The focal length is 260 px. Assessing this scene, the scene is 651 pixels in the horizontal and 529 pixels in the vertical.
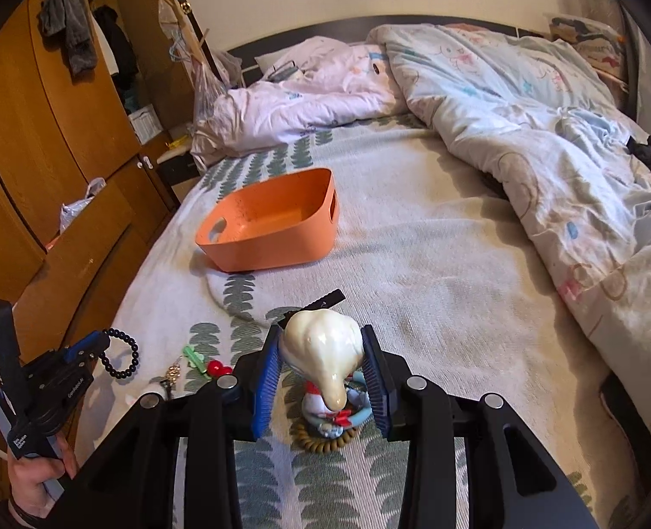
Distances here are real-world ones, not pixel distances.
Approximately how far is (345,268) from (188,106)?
160.6 cm

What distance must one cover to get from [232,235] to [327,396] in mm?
386

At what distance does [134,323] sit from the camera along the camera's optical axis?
1.089 feet

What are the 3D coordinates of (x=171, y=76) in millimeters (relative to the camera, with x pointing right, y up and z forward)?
(-918, 1133, 1085)

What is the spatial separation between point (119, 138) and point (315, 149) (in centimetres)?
117.1

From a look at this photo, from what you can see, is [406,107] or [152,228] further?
[152,228]

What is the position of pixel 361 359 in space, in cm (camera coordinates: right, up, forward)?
(1.4, -3.8, 10.0)

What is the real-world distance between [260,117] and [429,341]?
2.278ft

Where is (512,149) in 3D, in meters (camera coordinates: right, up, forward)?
(0.262, 0.161, 0.278)

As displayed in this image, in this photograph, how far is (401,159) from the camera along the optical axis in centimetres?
49.3

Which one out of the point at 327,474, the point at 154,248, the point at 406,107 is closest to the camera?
the point at 327,474

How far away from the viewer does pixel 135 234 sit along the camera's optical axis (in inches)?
39.21

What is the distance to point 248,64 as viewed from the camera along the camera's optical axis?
108.2cm

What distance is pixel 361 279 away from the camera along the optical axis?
0.297 metres

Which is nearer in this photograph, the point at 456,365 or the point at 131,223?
the point at 456,365

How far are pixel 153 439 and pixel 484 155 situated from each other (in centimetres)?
46.4

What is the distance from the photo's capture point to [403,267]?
29.8cm

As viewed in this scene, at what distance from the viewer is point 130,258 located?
95.3cm

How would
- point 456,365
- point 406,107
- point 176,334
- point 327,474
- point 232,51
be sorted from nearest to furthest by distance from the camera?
1. point 327,474
2. point 456,365
3. point 176,334
4. point 406,107
5. point 232,51

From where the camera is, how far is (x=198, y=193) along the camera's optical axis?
635 millimetres

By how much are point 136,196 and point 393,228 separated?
4.657ft

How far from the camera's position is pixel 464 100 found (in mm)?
480

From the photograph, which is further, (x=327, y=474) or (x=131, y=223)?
(x=131, y=223)
